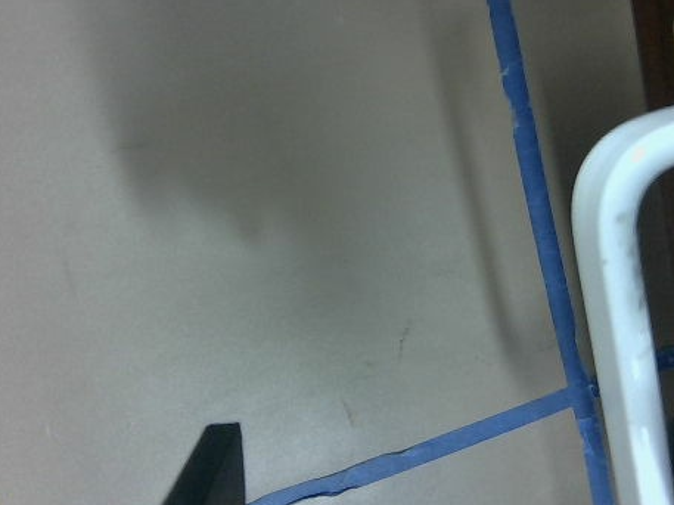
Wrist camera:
The gripper's remaining advance to be level with the white hooked rod at 629,273 is 0.020 metres.
The end-effector-frame vertical offset from the gripper line to the white hooked rod at 629,273 comes out to 0.034 metres up.
Horizontally, the white hooked rod at 629,273 is offset from the gripper to the right.
